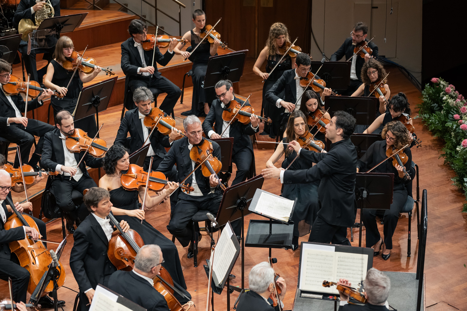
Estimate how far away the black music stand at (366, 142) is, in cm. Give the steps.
Edge pixels: (350, 139), (382, 139)
Actual size ≈ 30.5 cm
Size in the image = 382 − 350 = 32 px
Focal length ≈ 1010 px
Depth = focal length × actual size / size in the image = 1010 × 30.5 / 32 = 962.7 cm
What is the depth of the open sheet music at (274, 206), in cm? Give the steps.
Edge pixels: (252, 199), (292, 213)
Actual size ≈ 30.5 cm
Size in the image = √((292 − 252)² + (213 − 199)²) = 42 px
Depth = focal length × actual size / size in the image = 1010 × 30.5 / 42 = 733.5 cm
